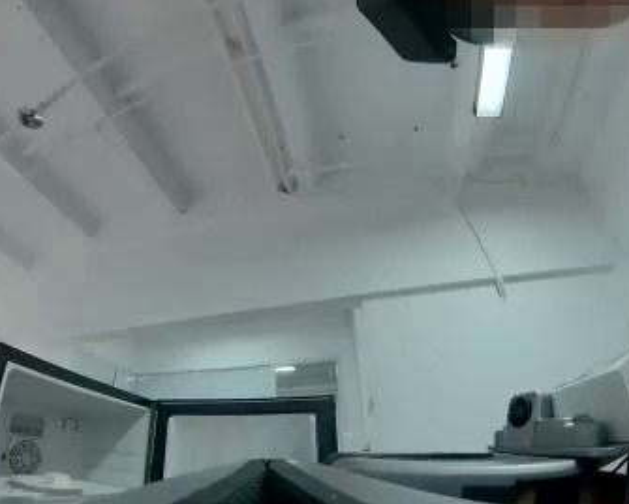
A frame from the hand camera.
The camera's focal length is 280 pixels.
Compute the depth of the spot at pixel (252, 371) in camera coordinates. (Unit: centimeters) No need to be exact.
407cm
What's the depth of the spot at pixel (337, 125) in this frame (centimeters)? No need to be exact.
321cm
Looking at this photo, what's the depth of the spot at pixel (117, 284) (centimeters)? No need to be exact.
331cm
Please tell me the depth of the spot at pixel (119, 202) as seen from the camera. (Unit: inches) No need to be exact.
140in
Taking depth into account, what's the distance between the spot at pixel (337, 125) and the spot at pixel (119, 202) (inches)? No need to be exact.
121in
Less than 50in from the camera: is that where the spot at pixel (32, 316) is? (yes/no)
No
